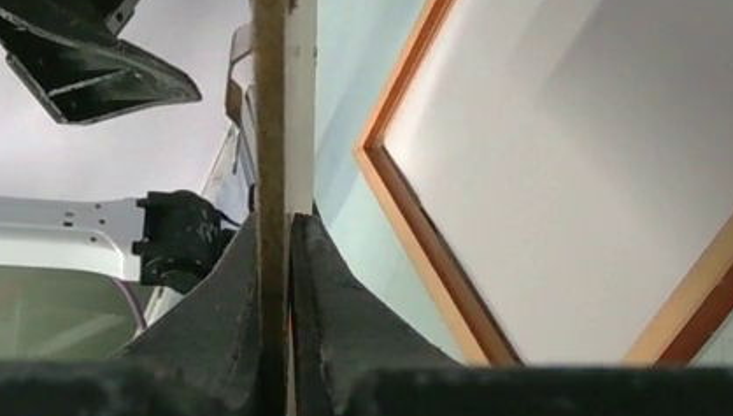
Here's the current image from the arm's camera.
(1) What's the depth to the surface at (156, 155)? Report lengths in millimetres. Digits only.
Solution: 1011
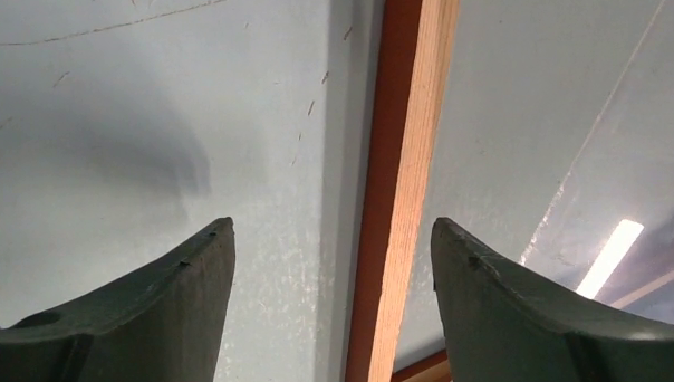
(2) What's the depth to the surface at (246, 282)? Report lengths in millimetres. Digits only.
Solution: 183
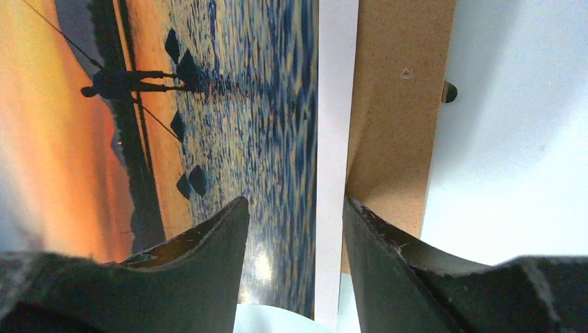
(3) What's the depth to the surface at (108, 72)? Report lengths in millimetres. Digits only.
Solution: 172
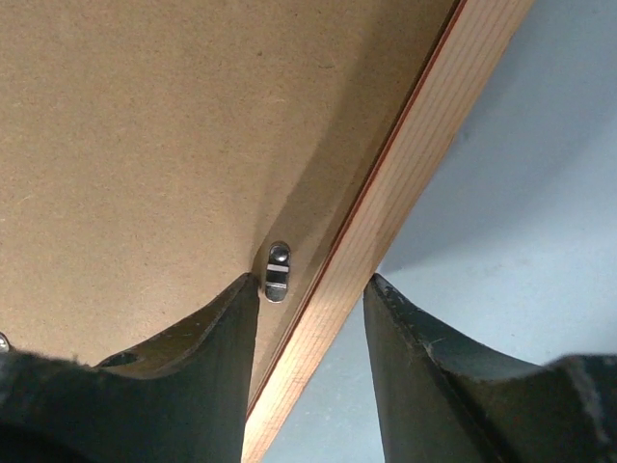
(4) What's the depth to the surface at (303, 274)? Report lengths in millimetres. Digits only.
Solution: 147
